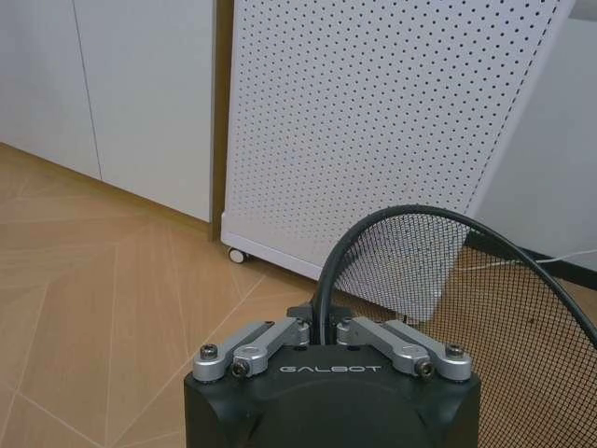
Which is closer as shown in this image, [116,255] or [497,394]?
[497,394]

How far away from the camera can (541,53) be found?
1.797ft

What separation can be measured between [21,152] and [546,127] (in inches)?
70.39

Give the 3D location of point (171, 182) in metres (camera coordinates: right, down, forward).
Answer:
(-0.352, -0.130, 1.011)

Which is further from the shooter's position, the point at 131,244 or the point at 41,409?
the point at 131,244

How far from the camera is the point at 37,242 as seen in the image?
3.203 feet

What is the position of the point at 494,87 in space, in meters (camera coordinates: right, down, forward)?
(0.313, -0.228, 0.583)

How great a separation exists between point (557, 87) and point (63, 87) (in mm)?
1340

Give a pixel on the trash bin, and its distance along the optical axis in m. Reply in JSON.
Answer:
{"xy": [439, 280], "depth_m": 0.782}

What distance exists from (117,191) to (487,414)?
1.213 meters

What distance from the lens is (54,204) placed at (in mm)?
1132

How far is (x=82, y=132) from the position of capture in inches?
41.75

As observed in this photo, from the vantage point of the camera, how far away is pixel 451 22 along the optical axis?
1.861ft

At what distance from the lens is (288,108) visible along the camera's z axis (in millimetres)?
741

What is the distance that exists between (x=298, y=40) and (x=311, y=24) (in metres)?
0.035

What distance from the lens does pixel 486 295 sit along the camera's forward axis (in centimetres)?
105.1

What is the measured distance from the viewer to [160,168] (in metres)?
1.003
